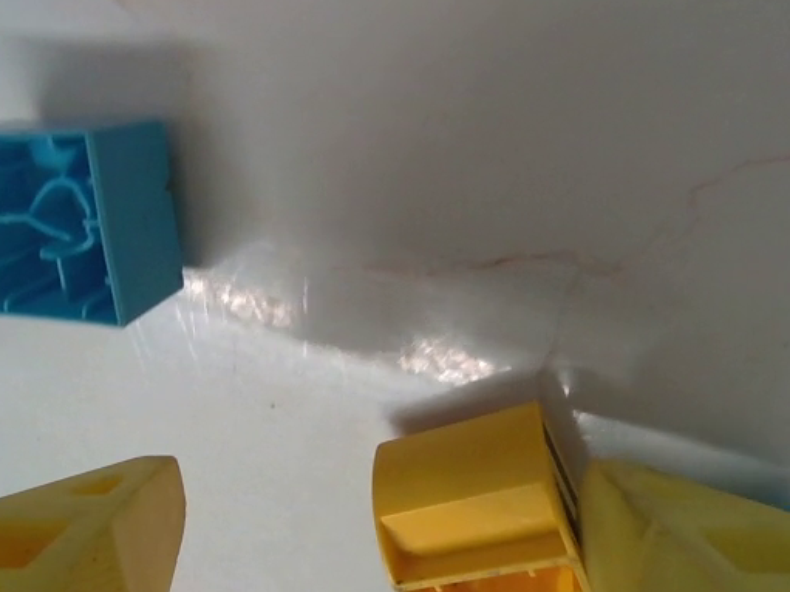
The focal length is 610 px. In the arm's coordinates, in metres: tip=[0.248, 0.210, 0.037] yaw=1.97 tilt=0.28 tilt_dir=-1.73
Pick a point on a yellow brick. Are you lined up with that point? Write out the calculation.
Yellow brick: at (475, 520)
Spot straight below the gripper: (397, 444)
Offset right in the image ≈ 0.014 m
Offset up in the image ≈ -0.007 m
Image right, in the arm's axes = (cos(yaw), sin(yaw)) = (cos(1.97), sin(1.97)) = (-0.389, 0.921)
Image up, in the arm's axes = (-sin(yaw), cos(yaw)) = (-0.921, -0.389)
Move = offset right × image right + offset up × image up = 0.014 × (-0.389, 0.921) + (-0.007) × (-0.921, -0.389) = (0.001, 0.016) m
Target = tip + move = (0.248, 0.210) + (0.001, 0.016) = (0.249, 0.226) m
Length of the move = √(0.001² + 0.016²) = 0.016 m
Lined up (within 0.02 m)? 0.016 < 0.02, so yes
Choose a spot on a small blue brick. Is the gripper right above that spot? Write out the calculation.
Small blue brick: at (51, 221)
Spot straight below the gripper: (397, 444)
Offset right in the image ≈ -0.062 m
Offset up in the image ≈ 0.037 m
Image right, in the arm's axes = (cos(yaw), sin(yaw)) = (cos(1.97), sin(1.97)) = (-0.389, 0.921)
Image up, in the arm's axes = (-sin(yaw), cos(yaw)) = (-0.921, -0.389)
Move = offset right × image right + offset up × image up = -0.062 × (-0.389, 0.921) + 0.037 × (-0.921, -0.389) = (-0.010, -0.071) m
Target = tip + move = (0.248, 0.210) + (-0.010, -0.071) = (0.238, 0.139) m
Length of the move = √((-0.010)² + (-0.071)²) = 0.072 m
Lined up (within 0.02 m)? 0.072 ≥ 0.02, so no
